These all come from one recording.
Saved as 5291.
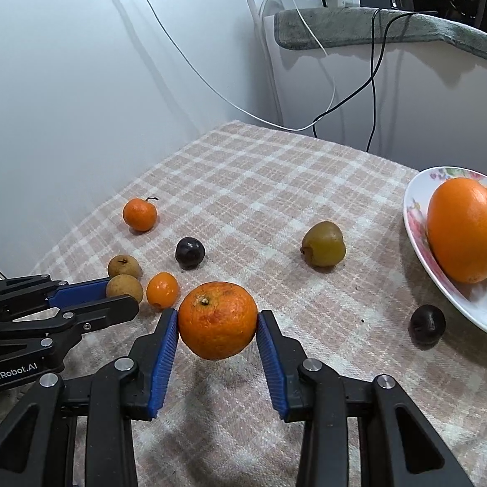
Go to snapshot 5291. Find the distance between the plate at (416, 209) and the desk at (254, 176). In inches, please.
7.0 inches.

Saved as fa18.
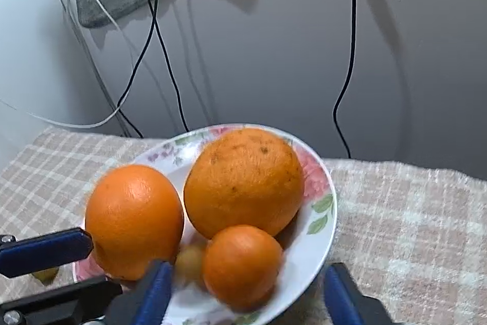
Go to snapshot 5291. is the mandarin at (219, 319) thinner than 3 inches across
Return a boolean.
True

